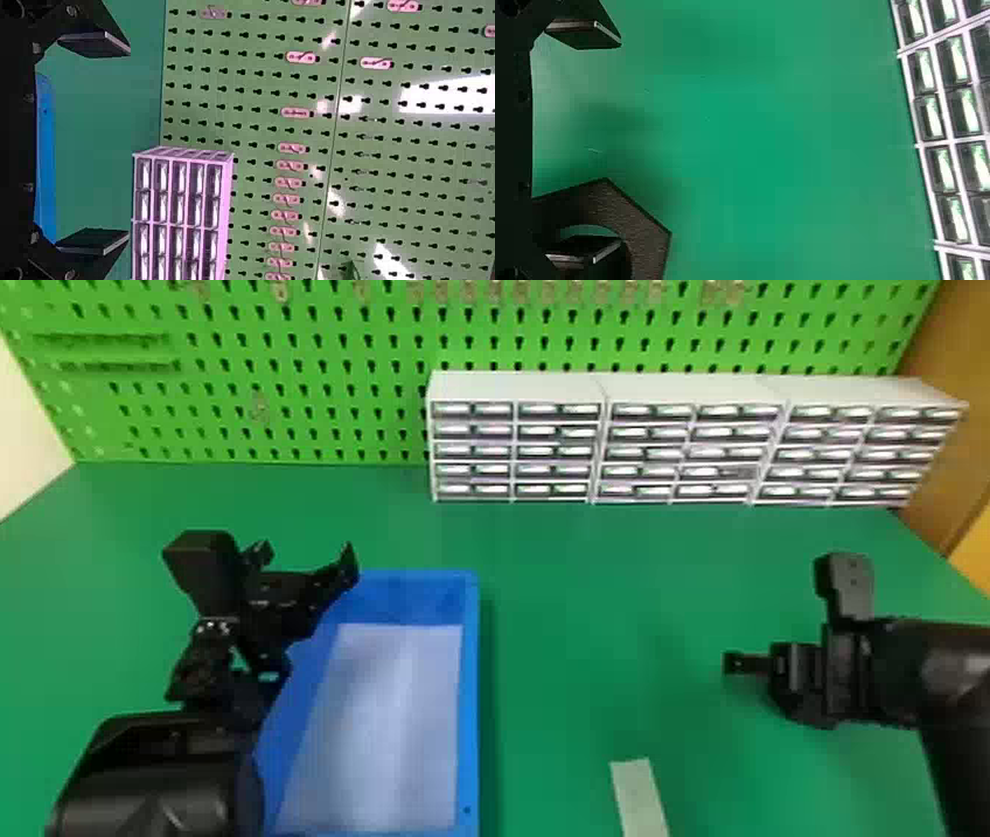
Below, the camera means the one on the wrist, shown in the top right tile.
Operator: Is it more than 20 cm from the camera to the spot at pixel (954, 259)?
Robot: yes
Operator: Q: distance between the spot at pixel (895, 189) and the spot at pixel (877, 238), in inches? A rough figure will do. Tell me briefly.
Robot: The spot at pixel (895, 189) and the spot at pixel (877, 238) are 3 in apart.
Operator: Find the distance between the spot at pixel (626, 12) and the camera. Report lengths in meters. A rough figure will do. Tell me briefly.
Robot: From the viewpoint of this photo, the spot at pixel (626, 12) is 0.26 m away.
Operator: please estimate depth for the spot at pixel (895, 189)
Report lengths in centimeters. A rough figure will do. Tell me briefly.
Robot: The spot at pixel (895, 189) has a depth from the camera of 38 cm.
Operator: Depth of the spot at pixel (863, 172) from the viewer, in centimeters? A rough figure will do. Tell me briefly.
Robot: From the lens, the spot at pixel (863, 172) is about 36 cm away.
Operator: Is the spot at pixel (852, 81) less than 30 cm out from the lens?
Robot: no
